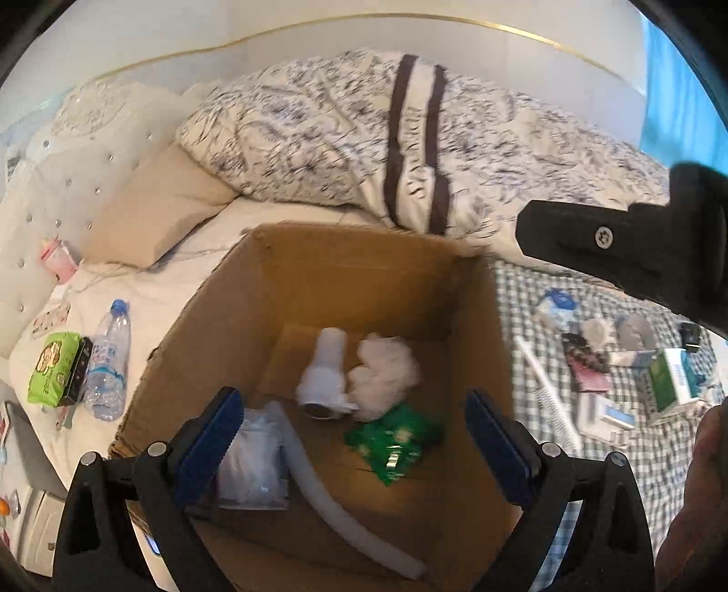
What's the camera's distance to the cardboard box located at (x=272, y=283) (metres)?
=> Approximately 0.29 meters.
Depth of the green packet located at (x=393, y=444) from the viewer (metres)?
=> Approximately 0.23 meters.
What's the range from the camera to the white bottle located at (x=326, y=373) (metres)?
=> Approximately 0.26 meters.
